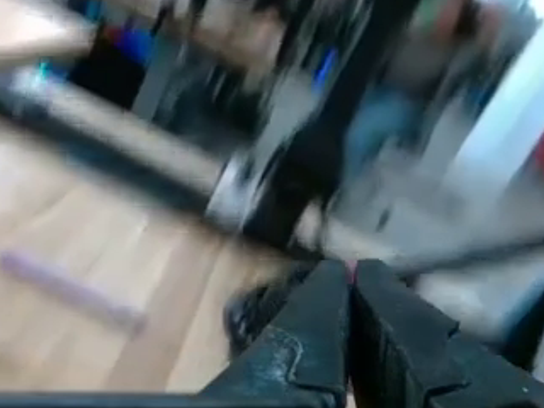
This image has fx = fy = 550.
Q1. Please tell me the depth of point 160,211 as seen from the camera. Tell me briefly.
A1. The estimated depth of point 160,211 from the camera is 65.2 centimeters.

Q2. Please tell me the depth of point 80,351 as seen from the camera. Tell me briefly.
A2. The estimated depth of point 80,351 from the camera is 42.1 centimeters.

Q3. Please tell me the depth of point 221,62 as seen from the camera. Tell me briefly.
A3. The estimated depth of point 221,62 from the camera is 228.7 centimeters.

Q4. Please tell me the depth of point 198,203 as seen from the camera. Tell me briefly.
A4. The estimated depth of point 198,203 from the camera is 66.8 centimeters.

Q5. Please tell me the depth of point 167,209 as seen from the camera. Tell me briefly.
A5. The estimated depth of point 167,209 from the camera is 65.8 centimeters.

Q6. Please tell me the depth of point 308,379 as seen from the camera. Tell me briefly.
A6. The estimated depth of point 308,379 from the camera is 6.1 centimeters.

